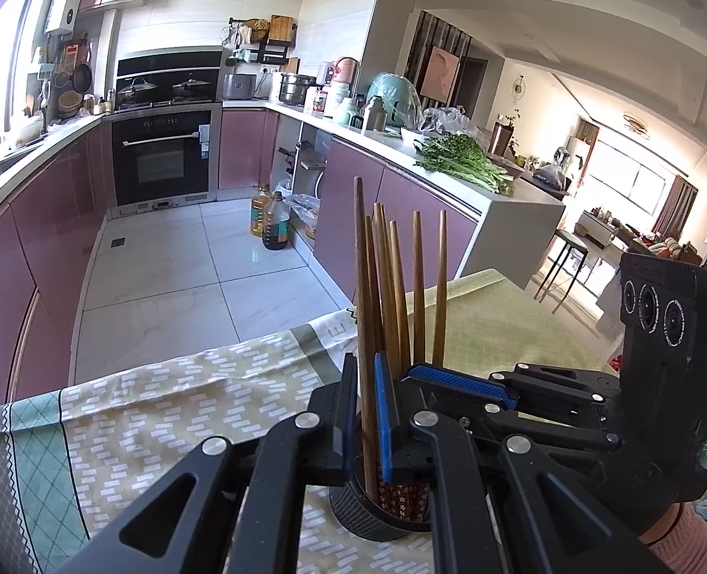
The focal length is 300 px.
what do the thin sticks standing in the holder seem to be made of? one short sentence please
they look like they're made of wood.
Determine whether the patterned tablecloth at <165, 408> or the tall dark chopstick at <361, 262> is closer to the camera.
The tall dark chopstick
Length of the straight line joining the spot at pixel <139, 250> and the spot at pixel <113, 359>?
80.3 cm
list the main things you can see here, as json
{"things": ["chopsticks", "dark mesh holder", "patterned tablecloth", "black gripper", "purple cabinets", "oven", "stove", "pots", "bottles", "leafy greens", "counter", "stool", "tiled floor", "curtain", "window"]}
Work out which of the spot at pixel <318, 326> and the spot at pixel <468, 105> is closer to the camera.
The spot at pixel <318, 326>
what is distance of the tiled floor at <175, 271> to the camera
141.2 cm
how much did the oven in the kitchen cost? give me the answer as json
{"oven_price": null, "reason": "can't tell the price from a photo"}
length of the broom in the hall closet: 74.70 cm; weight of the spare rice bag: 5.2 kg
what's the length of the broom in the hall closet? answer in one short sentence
the broom in the hall closet is 74.70 cm long.
